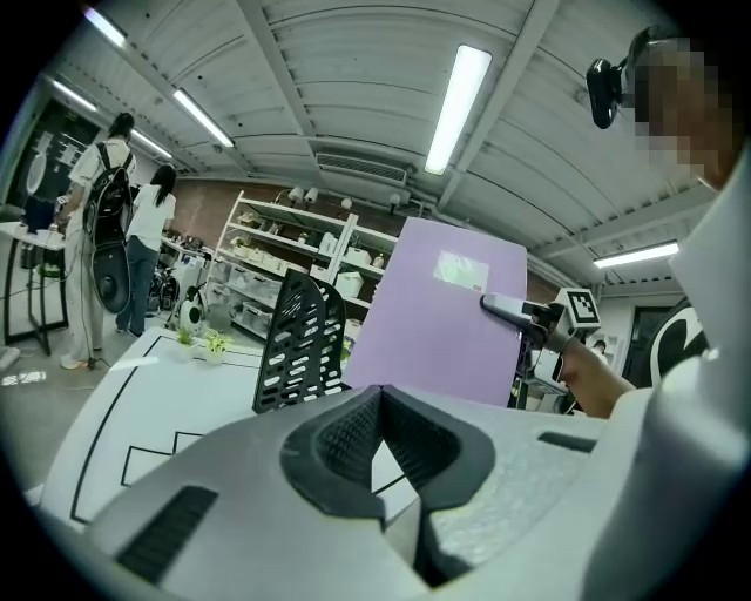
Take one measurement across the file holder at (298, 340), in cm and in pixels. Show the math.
Real span ≈ 15.0 cm
Edge pixels: (265, 339), (339, 355)
Span in the image = sqrt((339 - 265)^2 + (355 - 339)^2) = 76 px
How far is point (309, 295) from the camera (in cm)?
29.1
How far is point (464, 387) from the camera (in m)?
0.223
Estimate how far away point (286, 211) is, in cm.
229.2
